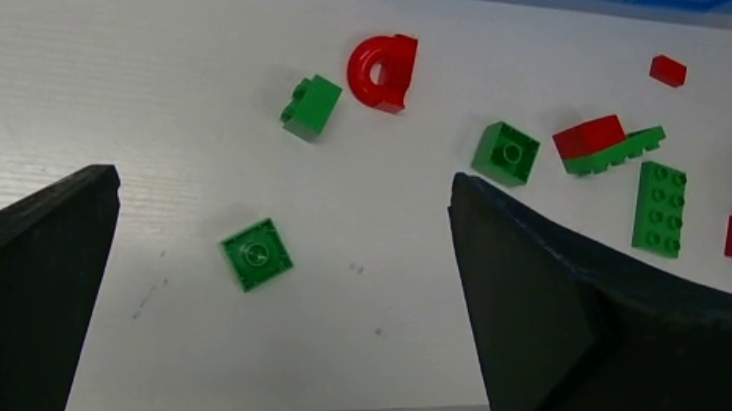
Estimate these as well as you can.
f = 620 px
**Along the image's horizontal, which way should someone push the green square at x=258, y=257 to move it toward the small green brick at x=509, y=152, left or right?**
right

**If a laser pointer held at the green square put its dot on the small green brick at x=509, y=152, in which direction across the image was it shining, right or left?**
right

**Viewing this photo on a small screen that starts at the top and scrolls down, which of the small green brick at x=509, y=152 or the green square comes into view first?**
the small green brick

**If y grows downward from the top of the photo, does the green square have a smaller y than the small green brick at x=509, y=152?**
no

